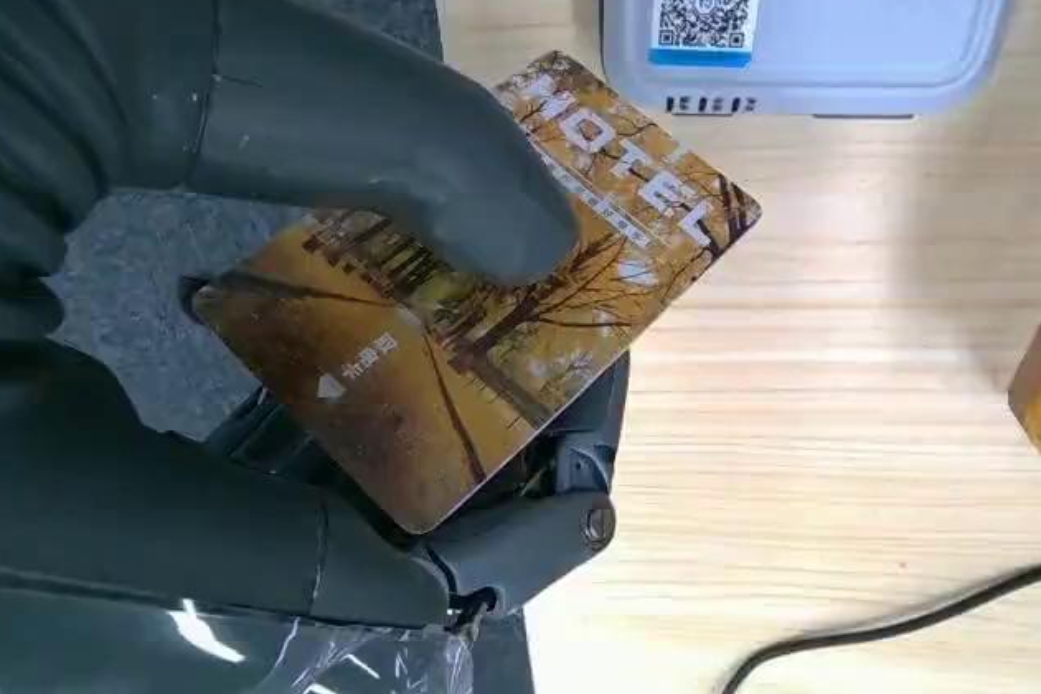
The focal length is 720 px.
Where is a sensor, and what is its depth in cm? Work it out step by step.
Location: (805, 27)
Opposite edges: (602, 37), (1000, 37)
Size in pixels = 1000 - 602 = 398 px
Actual size ≈ 8.8 cm
Distance = focal length · actual size / size in pixels = 720 · 8.8 / 398 = 15.9 cm
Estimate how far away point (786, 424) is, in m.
0.24
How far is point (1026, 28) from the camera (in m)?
0.17
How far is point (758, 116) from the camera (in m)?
0.19
